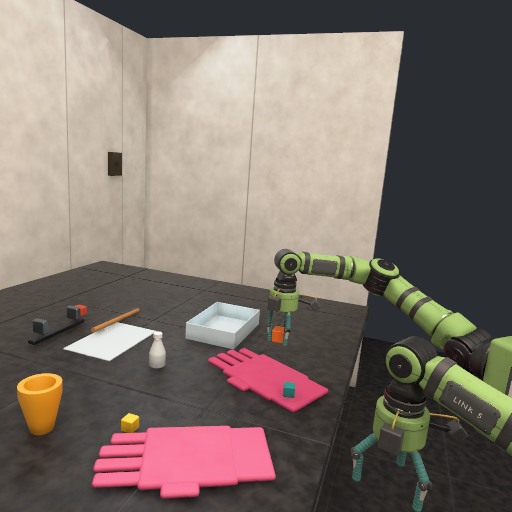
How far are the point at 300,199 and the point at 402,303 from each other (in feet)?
6.637

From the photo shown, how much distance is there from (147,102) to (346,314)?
2323 mm

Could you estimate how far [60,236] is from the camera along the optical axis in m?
2.693

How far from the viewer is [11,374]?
4.718 feet

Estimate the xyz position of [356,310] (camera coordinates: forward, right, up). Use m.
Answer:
(2.352, 0.566, -0.307)

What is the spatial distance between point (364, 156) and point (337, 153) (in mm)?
187

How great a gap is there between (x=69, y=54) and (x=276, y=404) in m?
2.415

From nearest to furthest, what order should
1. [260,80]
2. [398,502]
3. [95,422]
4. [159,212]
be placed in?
[95,422]
[398,502]
[260,80]
[159,212]

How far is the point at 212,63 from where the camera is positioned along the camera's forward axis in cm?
310.6

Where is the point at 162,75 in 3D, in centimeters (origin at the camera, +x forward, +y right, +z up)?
(325.8, -73.0, 140.9)

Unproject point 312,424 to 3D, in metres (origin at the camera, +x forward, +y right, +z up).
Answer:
(1.283, 0.174, -0.518)

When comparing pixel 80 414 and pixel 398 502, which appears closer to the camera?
pixel 80 414

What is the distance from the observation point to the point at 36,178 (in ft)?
8.058

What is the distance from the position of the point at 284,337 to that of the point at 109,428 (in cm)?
56.5

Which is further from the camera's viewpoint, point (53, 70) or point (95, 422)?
point (53, 70)

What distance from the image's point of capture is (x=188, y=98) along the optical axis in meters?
3.221

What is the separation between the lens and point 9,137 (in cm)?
225.4

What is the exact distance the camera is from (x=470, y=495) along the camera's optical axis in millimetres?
2191

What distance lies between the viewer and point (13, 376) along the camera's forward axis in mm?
1426

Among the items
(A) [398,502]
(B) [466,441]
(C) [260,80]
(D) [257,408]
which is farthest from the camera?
(C) [260,80]

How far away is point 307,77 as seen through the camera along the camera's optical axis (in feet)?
9.509

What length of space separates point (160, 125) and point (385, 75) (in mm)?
1730

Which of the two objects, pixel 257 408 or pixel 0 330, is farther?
pixel 0 330
